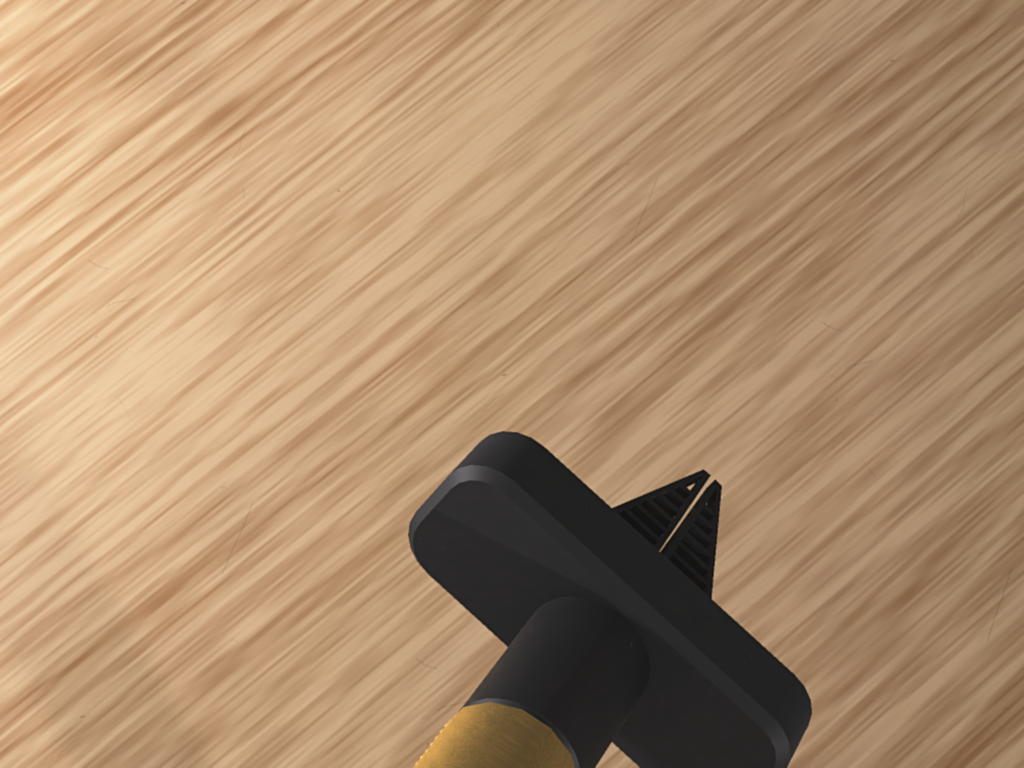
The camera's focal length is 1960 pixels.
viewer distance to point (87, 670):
86.6 cm
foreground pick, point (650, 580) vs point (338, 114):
Point (650, 580)
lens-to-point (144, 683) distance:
86.5 cm
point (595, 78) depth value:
93.5 cm
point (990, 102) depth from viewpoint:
93.1 cm
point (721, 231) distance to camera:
91.6 cm
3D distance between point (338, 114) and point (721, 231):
19.0 cm
